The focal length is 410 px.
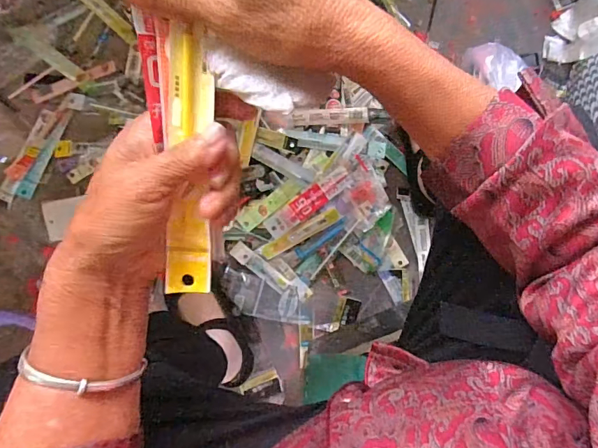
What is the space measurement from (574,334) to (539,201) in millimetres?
70

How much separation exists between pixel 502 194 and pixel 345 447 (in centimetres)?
16.0

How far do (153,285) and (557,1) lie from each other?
0.888m

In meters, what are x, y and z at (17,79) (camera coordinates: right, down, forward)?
(-0.483, -0.259, 0.790)

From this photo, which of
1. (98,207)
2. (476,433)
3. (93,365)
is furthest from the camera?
(93,365)

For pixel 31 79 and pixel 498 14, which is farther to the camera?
pixel 31 79

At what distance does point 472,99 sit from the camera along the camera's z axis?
7.60 inches

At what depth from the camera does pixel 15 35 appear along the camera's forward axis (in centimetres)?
76.1

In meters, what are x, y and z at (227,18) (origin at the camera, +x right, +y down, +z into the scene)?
(-0.032, -0.098, 0.196)

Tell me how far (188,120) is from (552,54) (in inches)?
28.78

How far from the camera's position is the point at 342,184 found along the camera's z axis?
2.215 ft

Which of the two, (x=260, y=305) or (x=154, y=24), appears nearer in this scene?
(x=154, y=24)

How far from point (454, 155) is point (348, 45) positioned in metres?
0.079

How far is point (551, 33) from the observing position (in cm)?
67.7

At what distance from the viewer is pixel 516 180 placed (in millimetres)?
197

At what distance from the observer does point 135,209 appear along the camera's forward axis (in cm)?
22.5

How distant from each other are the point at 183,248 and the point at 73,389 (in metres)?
0.091

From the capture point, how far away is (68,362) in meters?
0.246

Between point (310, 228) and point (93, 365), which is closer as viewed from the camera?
point (93, 365)

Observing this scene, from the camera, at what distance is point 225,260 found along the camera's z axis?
0.712 metres

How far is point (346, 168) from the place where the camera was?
669mm

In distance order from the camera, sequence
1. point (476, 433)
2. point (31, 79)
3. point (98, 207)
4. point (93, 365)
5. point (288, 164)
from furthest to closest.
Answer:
1. point (31, 79)
2. point (288, 164)
3. point (93, 365)
4. point (98, 207)
5. point (476, 433)

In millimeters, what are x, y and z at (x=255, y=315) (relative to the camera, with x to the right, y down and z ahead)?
(-65, 148, 707)
